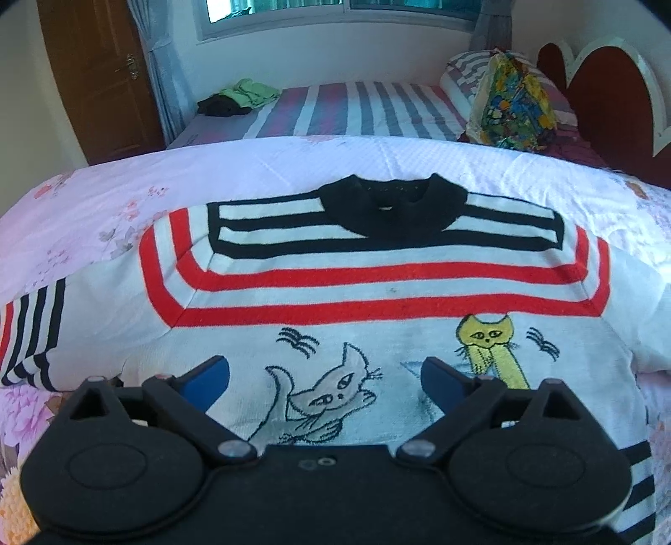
Point [406, 110] is at a depth of 118.6 centimetres.
The range from the camera to point [401, 397] is 19.4 centimetres.
Along the camera's viewing axis, point [308, 374] is 21.1 centimetres out.
Relative to the camera, point [199, 289] sits at a depth of 26.2 centimetres.
Judging by eye, point [498, 306] is 23.3 centimetres from the camera.
